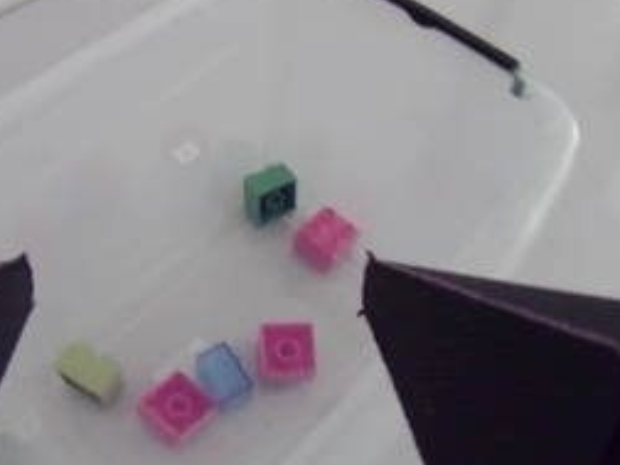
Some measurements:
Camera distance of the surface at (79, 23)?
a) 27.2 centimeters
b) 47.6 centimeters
b
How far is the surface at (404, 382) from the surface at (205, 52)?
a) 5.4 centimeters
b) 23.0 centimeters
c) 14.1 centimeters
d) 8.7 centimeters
b
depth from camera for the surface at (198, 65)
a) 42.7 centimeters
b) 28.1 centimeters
b
